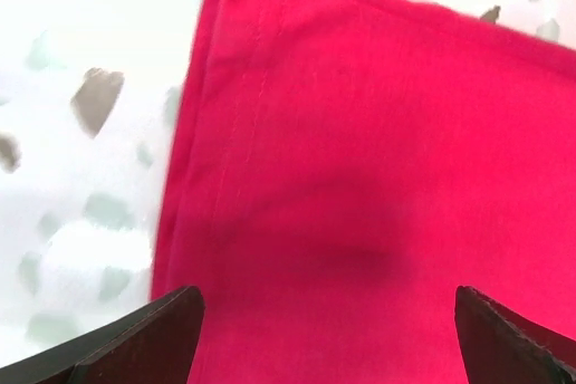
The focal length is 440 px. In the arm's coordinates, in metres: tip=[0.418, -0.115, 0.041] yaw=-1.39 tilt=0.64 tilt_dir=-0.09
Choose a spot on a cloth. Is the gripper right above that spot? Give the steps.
Cloth: pixel (370, 165)
Where the gripper would land: (315, 267)
Gap right in the picture ≈ 0.022 m
Gap up in the picture ≈ 0.040 m
Picture right, in the arm's axes = (cos(yaw), sin(yaw)) = (cos(-1.39), sin(-1.39)) = (0.180, -0.984)
Picture up, in the arm's axes = (-sin(yaw), cos(yaw)) = (0.984, 0.180)
Move = gap right * picture right + gap up * picture up = 0.022 * (0.180, -0.984) + 0.040 * (0.984, 0.180) = (0.043, -0.014) m
Goal = tip + move = (0.418, -0.115) + (0.043, -0.014) = (0.461, -0.129) m
Length of the move = sqrt(0.043^2 + (-0.014)^2) = 0.045 m
Lined up (within 0.02 m)? 0.045 >= 0.02, so no
